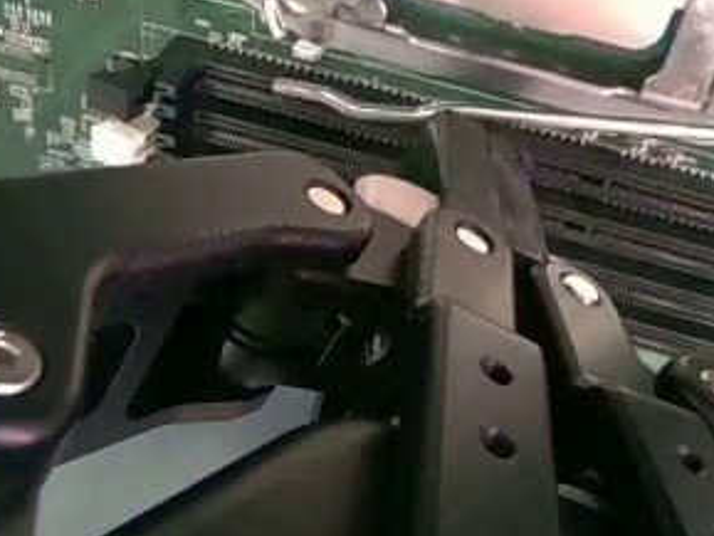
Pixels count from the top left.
the spot at (129,139) depth value (inches):
6.4
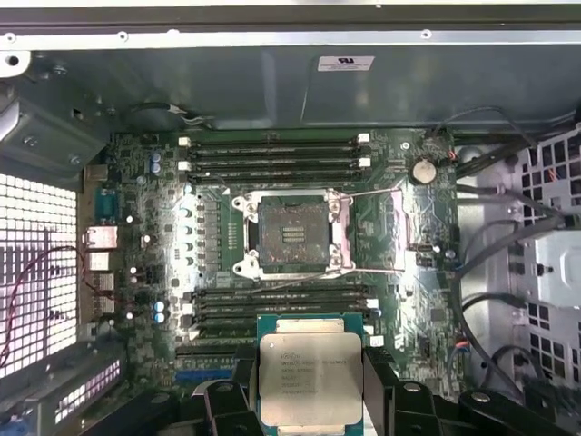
the cpu located at (310,378) depth value (inches):
5.7
